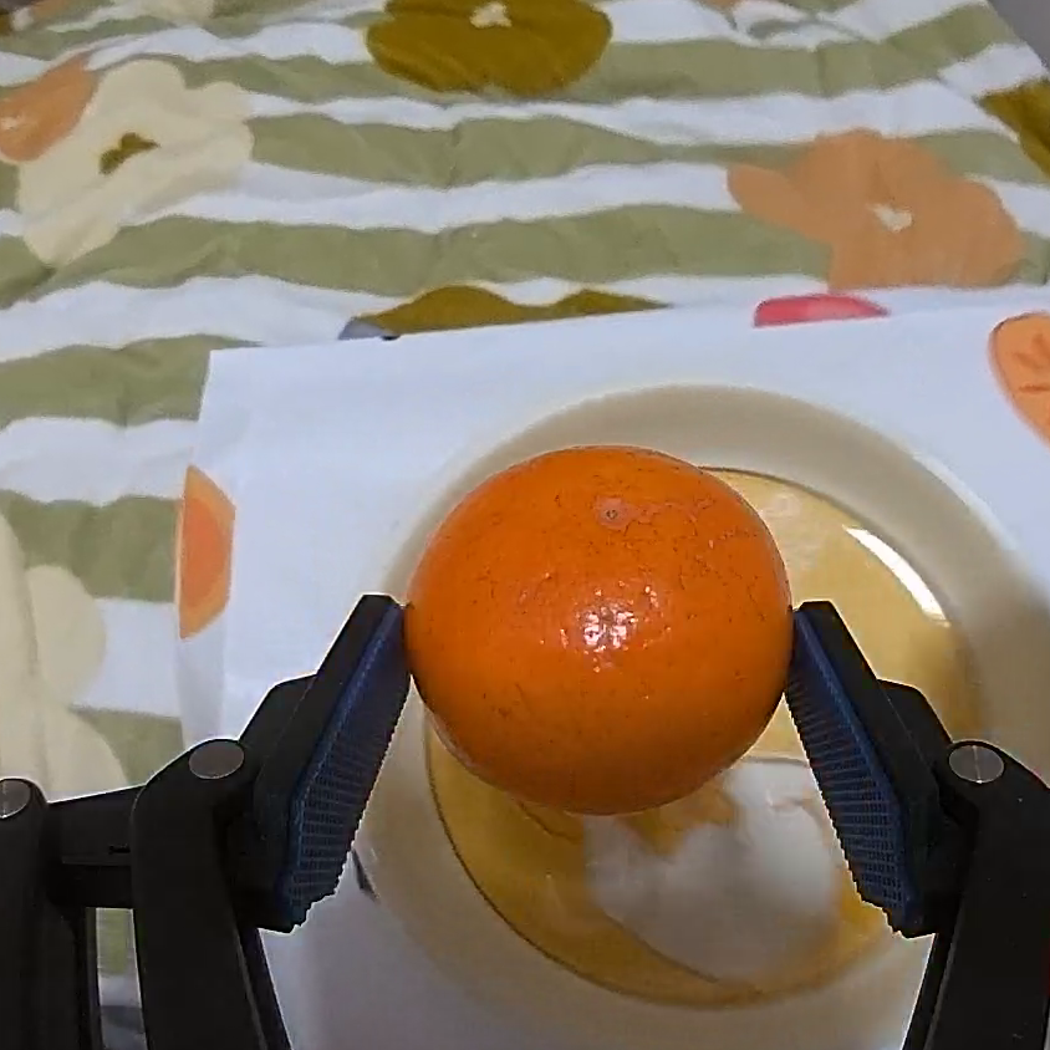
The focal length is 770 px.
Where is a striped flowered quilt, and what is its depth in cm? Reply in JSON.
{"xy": [178, 168], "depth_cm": 57.3}
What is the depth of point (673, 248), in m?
0.573
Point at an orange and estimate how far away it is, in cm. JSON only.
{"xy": [600, 606], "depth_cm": 9.6}
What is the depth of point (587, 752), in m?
0.094
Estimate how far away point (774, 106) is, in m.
0.687
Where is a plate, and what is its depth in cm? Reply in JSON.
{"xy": [924, 526], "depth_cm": 22.2}
